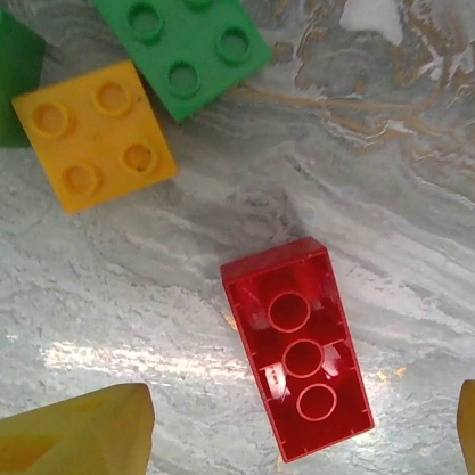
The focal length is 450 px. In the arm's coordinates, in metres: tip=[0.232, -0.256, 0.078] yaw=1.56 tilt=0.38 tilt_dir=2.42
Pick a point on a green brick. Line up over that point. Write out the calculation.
Green brick: pixel (183, 32)
Spot straight below the gripper: (267, 331)
Error right in the image ≈ -0.020 m
Error up in the image ≈ 0.083 m
Image right, in the arm's axes = (cos(yaw), sin(yaw)) = (cos(1.56), sin(1.56)) = (0.011, 1.000)
Image up, in the arm's axes = (-sin(yaw), cos(yaw)) = (-1.000, 0.011)
Move = error right * image right + error up * image up = -0.020 * (0.011, 1.000) + 0.083 * (-1.000, 0.011) = (-0.083, -0.019) m
New position = tip + move = (0.232, -0.256) + (-0.083, -0.019) = (0.149, -0.275) m
Length of the move = sqrt((-0.083)^2 + (-0.019)^2) = 0.085 m
Lined up before moving (within 0.02 m)? 0.085 >= 0.02, so no
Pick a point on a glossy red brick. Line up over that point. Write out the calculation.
Glossy red brick: pixel (297, 351)
Spot straight below the gripper: (267, 331)
Error right in the image ≈ 0.010 m
Error up in the image ≈ -0.008 m
Image right, in the arm's axes = (cos(yaw), sin(yaw)) = (cos(1.56), sin(1.56)) = (0.011, 1.000)
Image up, in the arm's axes = (-sin(yaw), cos(yaw)) = (-1.000, 0.011)
Move = error right * image right + error up * image up = 0.010 * (0.011, 1.000) + (-0.008) * (-1.000, 0.011) = (0.008, 0.010) m
New position = tip + move = (0.232, -0.256) + (0.008, 0.010) = (0.240, -0.246) m
Length of the move = sqrt(0.008^2 + 0.010^2) = 0.013 m
Lined up before moving (within 0.02 m)? 0.013 < 0.02, so yes
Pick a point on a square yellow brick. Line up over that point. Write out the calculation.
Square yellow brick: pixel (93, 133)
Spot straight below the gripper: (267, 331)
Error right in the image ≈ -0.044 m
Error up in the image ≈ 0.058 m
Image right, in the arm's axes = (cos(yaw), sin(yaw)) = (cos(1.56), sin(1.56)) = (0.011, 1.000)
Image up, in the arm's axes = (-sin(yaw), cos(yaw)) = (-1.000, 0.011)
Move = error right * image right + error up * image up = -0.044 * (0.011, 1.000) + 0.058 * (-1.000, 0.011) = (-0.058, -0.043) m
New position = tip + move = (0.232, -0.256) + (-0.058, -0.043) = (0.174, -0.299) m
Length of the move = sqrt((-0.058)^2 + (-0.043)^2) = 0.072 m
Lined up before moving (within 0.02 m)? 0.072 >= 0.02, so no
